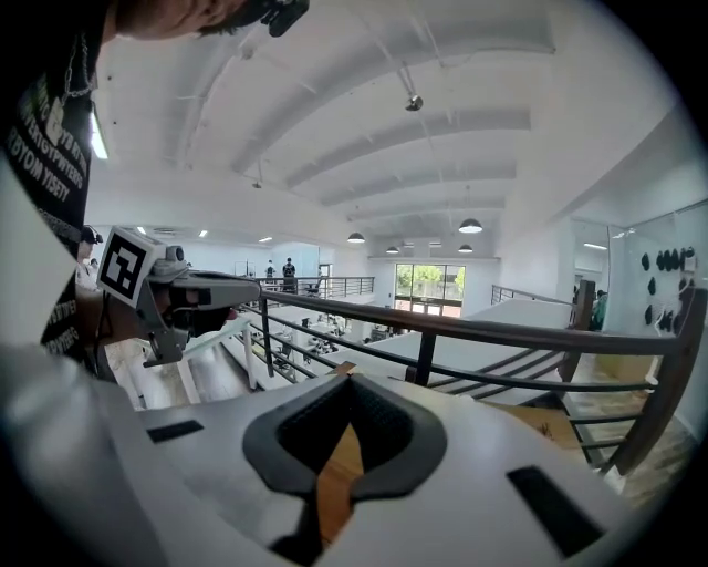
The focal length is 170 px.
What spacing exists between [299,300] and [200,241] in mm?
6951

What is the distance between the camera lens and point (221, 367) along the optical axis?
1.682 m

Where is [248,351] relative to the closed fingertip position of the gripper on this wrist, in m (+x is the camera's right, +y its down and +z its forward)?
(-0.965, 0.519, 1.232)

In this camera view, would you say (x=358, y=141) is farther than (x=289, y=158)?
No

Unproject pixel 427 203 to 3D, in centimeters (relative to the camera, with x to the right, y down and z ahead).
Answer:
(230.2, -269.9, 466.1)

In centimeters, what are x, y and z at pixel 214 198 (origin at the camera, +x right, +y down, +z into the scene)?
(-319.8, -206.9, 288.1)

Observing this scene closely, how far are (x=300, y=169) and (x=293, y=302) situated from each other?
3.974 m

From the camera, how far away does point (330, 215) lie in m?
5.378

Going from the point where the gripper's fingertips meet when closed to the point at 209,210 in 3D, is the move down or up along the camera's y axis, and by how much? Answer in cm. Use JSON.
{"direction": "up", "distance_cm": 183.1}

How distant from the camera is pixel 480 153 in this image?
7.486 feet

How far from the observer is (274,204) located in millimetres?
4023

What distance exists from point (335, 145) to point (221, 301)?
3.842 metres

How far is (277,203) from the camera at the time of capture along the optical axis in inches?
159.54

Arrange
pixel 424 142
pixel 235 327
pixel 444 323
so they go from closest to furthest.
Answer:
pixel 444 323 → pixel 235 327 → pixel 424 142

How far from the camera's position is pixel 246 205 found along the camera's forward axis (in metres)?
3.489

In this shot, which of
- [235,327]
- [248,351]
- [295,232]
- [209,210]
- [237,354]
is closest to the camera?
[235,327]

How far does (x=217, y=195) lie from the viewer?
9.545 ft

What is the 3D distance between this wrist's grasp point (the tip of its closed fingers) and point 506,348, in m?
2.272

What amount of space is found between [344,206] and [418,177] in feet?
8.585

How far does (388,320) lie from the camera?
2.406 feet

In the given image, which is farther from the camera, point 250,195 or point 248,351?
point 250,195

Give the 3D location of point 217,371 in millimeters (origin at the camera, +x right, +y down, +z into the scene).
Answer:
(-1667, 1003, 1581)

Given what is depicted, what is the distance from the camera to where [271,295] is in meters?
1.294

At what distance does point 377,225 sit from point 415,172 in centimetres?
315.3

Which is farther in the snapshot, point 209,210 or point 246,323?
point 209,210

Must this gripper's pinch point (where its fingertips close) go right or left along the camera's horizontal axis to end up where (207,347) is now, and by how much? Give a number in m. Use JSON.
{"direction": "left", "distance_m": 0.949}

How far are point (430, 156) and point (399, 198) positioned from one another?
1865 mm
